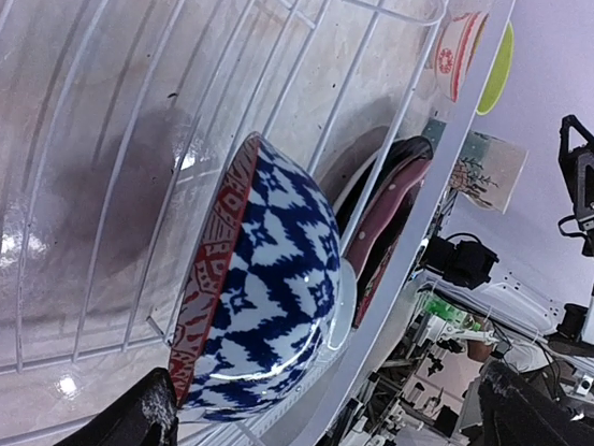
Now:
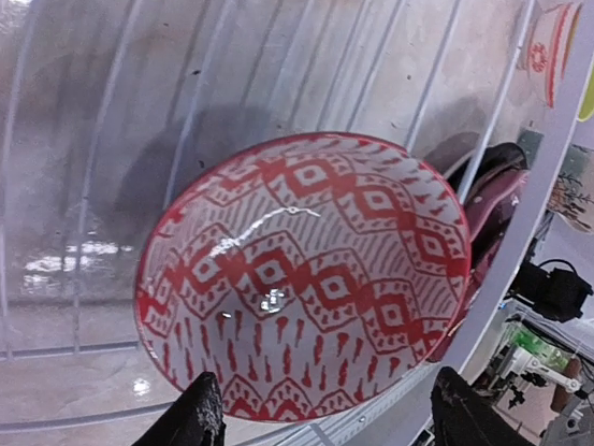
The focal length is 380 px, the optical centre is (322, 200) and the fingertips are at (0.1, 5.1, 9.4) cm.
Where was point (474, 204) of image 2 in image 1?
[389, 191]
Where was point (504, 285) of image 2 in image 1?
[407, 267]
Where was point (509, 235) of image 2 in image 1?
[412, 220]
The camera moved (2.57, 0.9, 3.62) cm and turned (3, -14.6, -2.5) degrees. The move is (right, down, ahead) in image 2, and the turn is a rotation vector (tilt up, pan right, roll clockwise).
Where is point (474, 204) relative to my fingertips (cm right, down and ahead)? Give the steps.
In image 1: (389, 191)
Lens distortion: too large to triangulate
Depth by eye ≈ 24.2 cm
Right of the camera ≈ 10.2 cm
Down from the camera ≈ 0.3 cm
Offset = (right, down, depth) − fingertips = (10.2, 0.3, 24.2) − (0.1, 5.1, 9.4) = (10.1, -4.8, 14.8) cm
Would the fingertips close on that exact spot? no
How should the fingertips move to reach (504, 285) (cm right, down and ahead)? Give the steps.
In image 1: (407, 267)
Lens distortion: too large to triangulate
Depth by eye ≈ 13.5 cm
Right of the camera ≈ 7.1 cm
Down from the camera ≈ 3.3 cm
Offset = (right, down, depth) − fingertips = (7.1, 3.3, 13.5) − (0.1, 5.1, 9.4) = (7.0, -1.8, 4.1) cm
Would the fingertips close on that exact spot? no
